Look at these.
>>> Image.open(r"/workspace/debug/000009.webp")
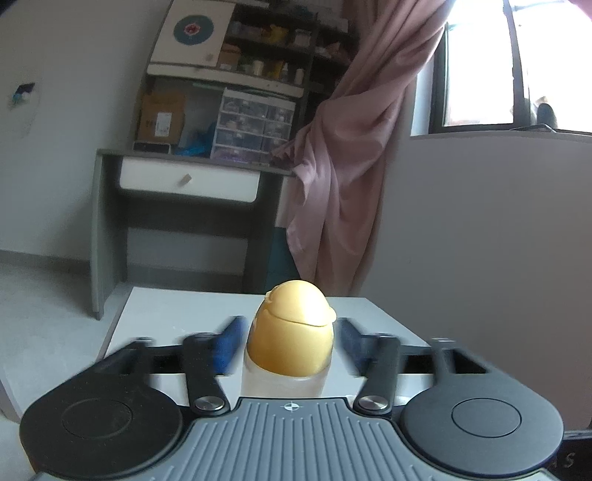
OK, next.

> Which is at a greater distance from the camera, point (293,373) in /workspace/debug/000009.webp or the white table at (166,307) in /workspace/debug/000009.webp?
the white table at (166,307) in /workspace/debug/000009.webp
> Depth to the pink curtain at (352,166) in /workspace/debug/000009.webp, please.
1119 millimetres
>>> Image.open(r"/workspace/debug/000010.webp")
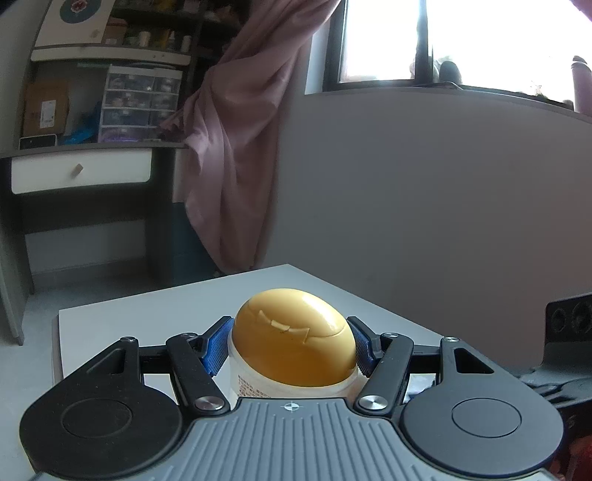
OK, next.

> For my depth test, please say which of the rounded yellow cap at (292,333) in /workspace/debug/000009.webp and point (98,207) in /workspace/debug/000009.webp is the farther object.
point (98,207) in /workspace/debug/000009.webp
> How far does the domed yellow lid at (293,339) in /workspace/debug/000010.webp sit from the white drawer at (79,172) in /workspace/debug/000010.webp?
1002 millimetres
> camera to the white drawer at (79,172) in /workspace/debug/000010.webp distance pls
706 millimetres
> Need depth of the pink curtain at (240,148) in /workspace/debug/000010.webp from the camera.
1069 millimetres
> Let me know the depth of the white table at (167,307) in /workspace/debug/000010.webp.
326 millimetres
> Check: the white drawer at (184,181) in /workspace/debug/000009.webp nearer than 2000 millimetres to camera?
yep
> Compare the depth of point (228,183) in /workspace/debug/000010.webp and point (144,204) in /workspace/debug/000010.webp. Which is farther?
point (144,204) in /workspace/debug/000010.webp
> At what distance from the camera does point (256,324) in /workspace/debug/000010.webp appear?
112 millimetres
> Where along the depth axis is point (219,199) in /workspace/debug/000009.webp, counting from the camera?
1070 millimetres
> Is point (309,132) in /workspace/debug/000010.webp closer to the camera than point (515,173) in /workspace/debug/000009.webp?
nope
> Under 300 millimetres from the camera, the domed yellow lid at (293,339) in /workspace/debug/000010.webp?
yep
